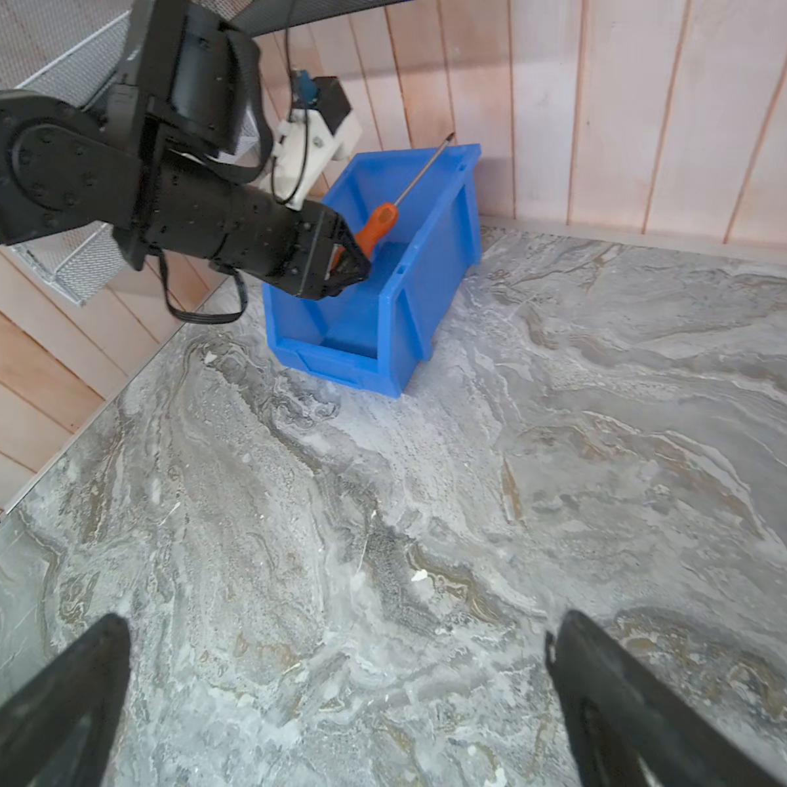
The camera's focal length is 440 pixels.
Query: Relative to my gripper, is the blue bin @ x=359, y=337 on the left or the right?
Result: I'm going with right.
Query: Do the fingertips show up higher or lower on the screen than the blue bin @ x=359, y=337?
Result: In the shot, the fingertips appear lower than the blue bin @ x=359, y=337.
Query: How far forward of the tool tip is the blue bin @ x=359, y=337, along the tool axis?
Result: 0.413m in the pointing direction.
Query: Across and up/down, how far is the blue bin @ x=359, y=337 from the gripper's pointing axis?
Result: Move the gripper 0.027m right and 0.094m down.
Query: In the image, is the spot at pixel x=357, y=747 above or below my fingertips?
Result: The spot at pixel x=357, y=747 appears below the fingertips in the image.
